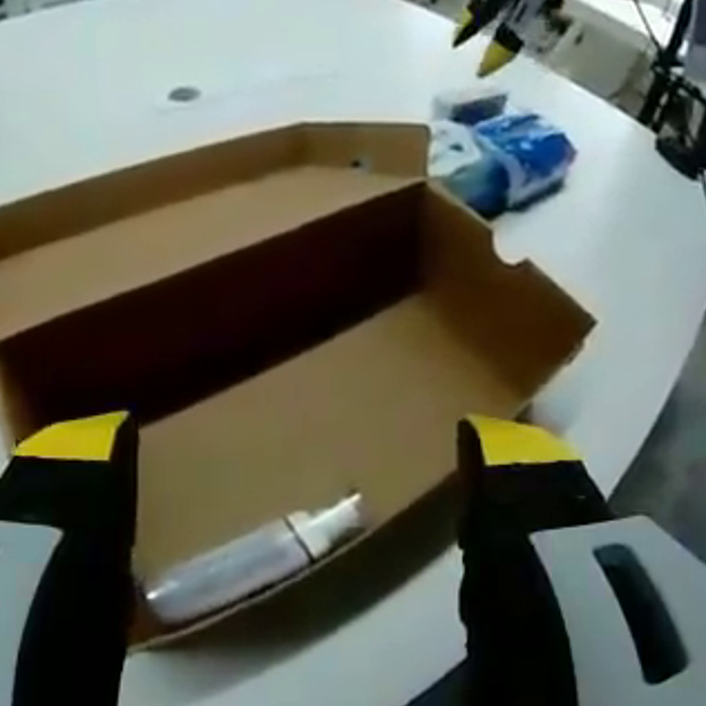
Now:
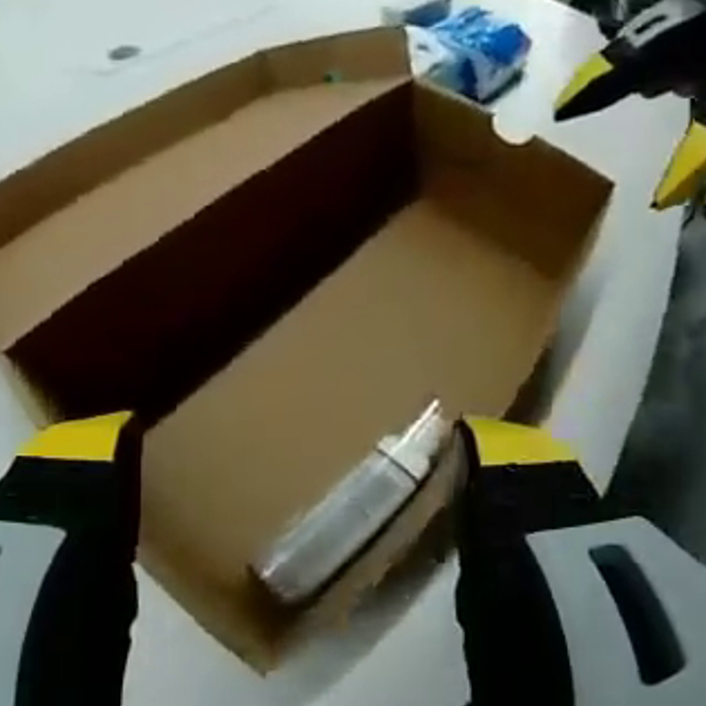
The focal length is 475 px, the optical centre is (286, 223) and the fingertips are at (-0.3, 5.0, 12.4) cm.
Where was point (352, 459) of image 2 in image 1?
[268, 522]
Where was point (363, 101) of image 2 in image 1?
[376, 193]
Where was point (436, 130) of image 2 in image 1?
[441, 234]
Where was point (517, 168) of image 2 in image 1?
[509, 286]
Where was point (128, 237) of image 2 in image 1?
[135, 272]
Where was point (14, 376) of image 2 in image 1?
out of view
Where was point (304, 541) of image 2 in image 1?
[195, 578]
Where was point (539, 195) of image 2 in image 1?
[526, 315]
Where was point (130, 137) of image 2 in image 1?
[164, 179]
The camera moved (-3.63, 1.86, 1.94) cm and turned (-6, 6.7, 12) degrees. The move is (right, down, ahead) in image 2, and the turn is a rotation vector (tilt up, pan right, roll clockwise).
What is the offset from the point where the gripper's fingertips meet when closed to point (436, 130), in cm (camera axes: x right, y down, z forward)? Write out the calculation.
In image 1: (441, 234)
Lens distortion: small
Corrected for the turn = (441, 234) rotated by (6, -6.7, -12) degrees = (376, 159)
Disparity in x = 376 − 436 = -60 px
Pixels from centre = 376 − 286 = 90 px
Depth = (focal length × move right − pixels from centre × move ahead) ÷ disparity = (475 × (-3.63) − 90 × 1.94) ÷ (-60) = (-1724.25 − 174.6) ÷ (-60) = -1898.85 ÷ (-60) = 31.6 cm
Right of the camera ≈ 10.5 cm
Down from the camera ≈ -6.5 cm
Offset = (right, down, depth) − fingertips = (10.5, -6.5, 31.6) − (-0.3, 5.0, 12.4) = (10.8, -11.5, 19.2) cm
Between the fingers? no
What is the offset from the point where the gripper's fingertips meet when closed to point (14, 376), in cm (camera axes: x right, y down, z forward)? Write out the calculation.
In image 1: out of view, so can't triangulate
Depth ≈ 15.6 cm
Right of the camera ≈ -10.6 cm
Down from the camera ≈ 6.0 cm
Offset = (right, down, depth) − fingertips = (-10.6, 6.0, 15.6) − (-0.3, 5.0, 12.4) = (-10.3, 1.0, 3.2) cm
Between the fingers? no
